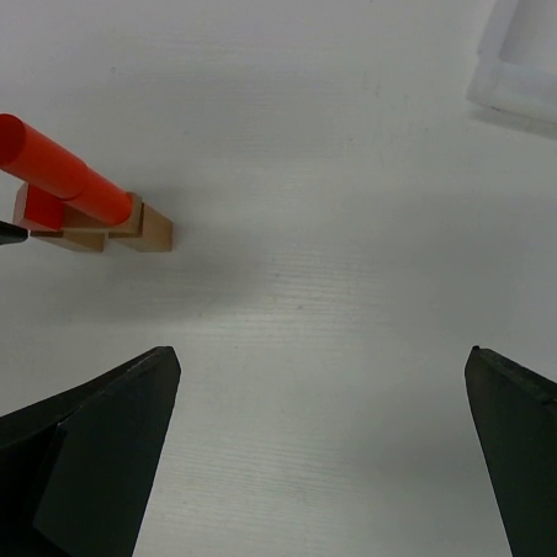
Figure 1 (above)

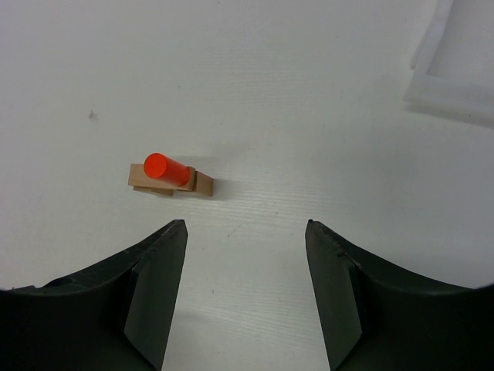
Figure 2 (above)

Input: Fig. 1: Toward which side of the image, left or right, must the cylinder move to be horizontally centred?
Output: right
